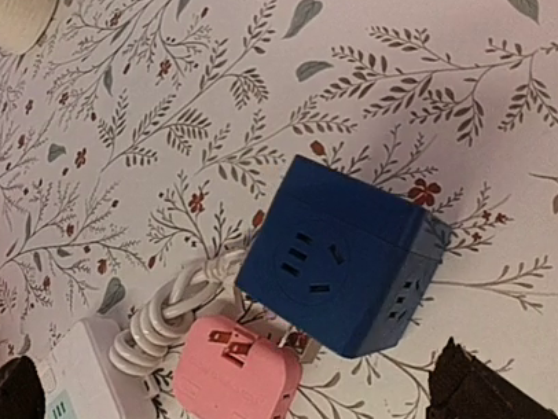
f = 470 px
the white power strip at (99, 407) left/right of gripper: Left
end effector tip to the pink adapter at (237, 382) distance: 13.5 cm
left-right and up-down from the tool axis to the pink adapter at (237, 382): Right 0.2 cm, then down 10.8 cm
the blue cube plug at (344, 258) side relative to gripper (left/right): Right
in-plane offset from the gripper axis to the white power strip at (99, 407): Left 8.0 cm, then down 15.6 cm
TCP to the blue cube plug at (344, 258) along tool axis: 6.2 cm
